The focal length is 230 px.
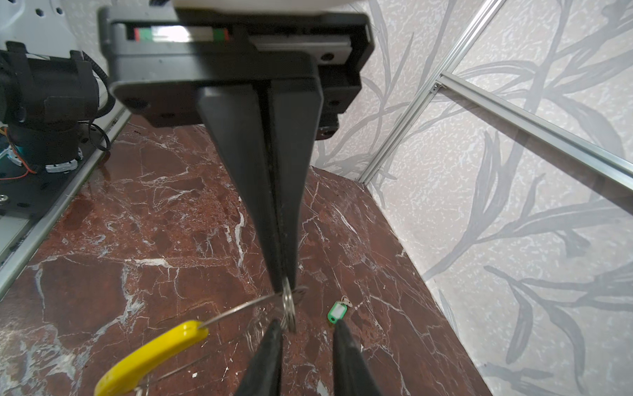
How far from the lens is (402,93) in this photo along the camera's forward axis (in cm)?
76.0

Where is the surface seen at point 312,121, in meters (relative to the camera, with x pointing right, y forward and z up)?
(-0.002, 0.092, 0.028)

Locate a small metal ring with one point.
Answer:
(289, 308)

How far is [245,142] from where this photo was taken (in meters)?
0.09

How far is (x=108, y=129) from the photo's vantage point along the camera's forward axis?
42.3cm

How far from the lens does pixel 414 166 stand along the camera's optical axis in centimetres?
76.5

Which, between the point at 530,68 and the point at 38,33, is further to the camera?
the point at 530,68

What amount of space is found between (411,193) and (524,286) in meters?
0.34

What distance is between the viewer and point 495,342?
508 millimetres

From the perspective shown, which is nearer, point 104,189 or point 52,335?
point 52,335

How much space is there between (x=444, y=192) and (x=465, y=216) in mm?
83

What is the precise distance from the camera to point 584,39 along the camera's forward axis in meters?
0.49

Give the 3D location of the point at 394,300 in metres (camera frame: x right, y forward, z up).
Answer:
(0.161, 0.503, -0.200)

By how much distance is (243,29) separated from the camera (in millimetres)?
85

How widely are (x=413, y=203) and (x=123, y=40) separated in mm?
756

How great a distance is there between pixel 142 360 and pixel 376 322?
0.42 metres

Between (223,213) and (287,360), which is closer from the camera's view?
(287,360)

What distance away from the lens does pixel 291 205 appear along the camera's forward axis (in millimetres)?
95
